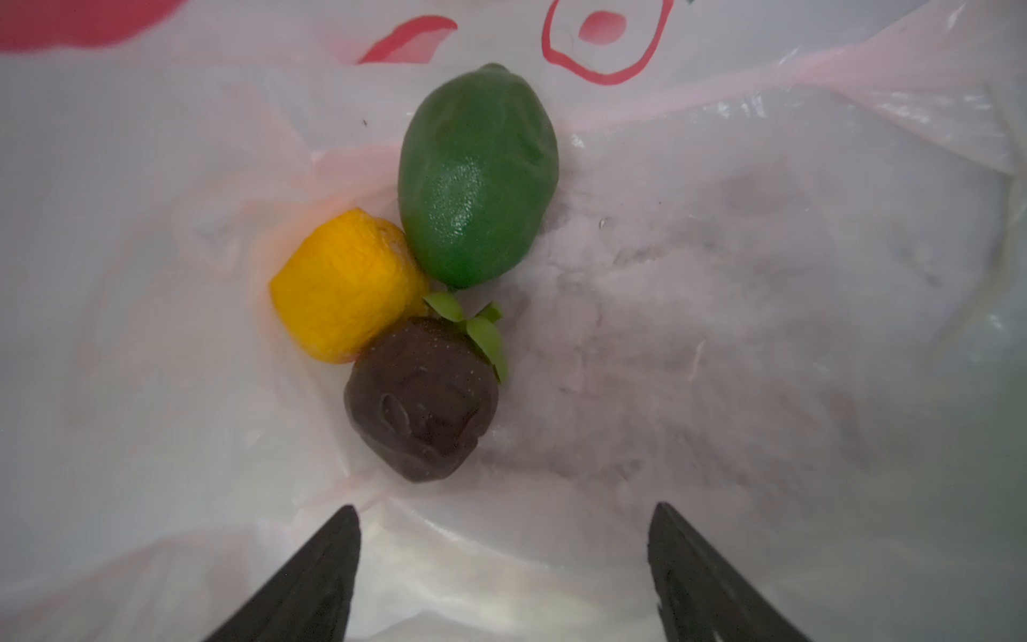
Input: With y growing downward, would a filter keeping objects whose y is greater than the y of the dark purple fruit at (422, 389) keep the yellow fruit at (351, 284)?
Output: No.
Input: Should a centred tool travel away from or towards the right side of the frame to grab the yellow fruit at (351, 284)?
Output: Away from.
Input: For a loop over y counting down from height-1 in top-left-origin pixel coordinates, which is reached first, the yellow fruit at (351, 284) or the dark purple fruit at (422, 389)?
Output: The dark purple fruit.
